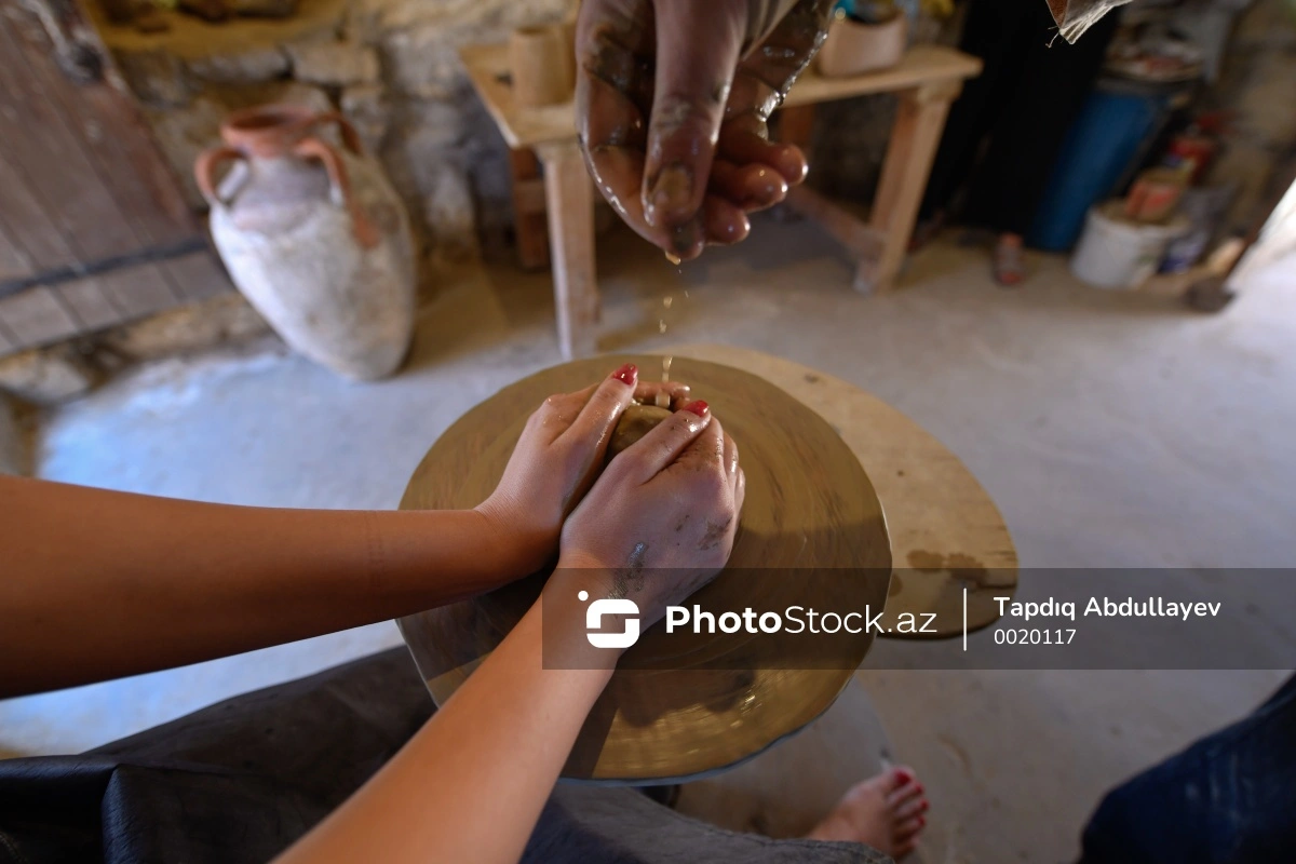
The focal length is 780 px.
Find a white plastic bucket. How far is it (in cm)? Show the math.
Pixel: (1121, 247)
Endpoints: (1070, 261), (1187, 228)
Apparent size = √((1187 - 1070)² + (261 - 228)²) = 122 px
Real size ≈ 25.7 cm
Depth = focal length · real size / apparent size = 780 · 25.7 / 122 = 164.3 cm
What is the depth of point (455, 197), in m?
1.668
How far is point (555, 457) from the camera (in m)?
0.698
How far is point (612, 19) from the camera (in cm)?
74.1
